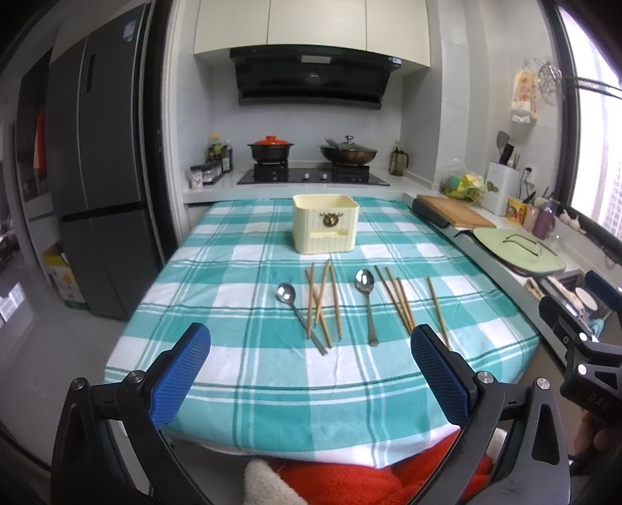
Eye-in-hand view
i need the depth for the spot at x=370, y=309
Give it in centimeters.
About 43.5 cm.
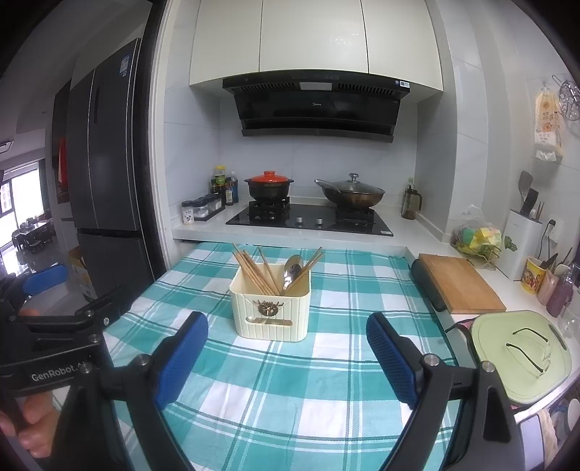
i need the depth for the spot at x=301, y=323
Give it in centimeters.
About 42.9 cm.
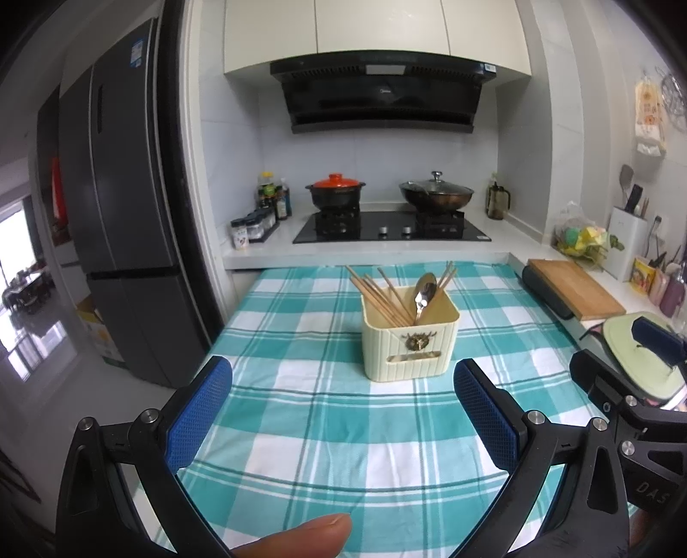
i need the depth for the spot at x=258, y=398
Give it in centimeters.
About 42.0 cm.
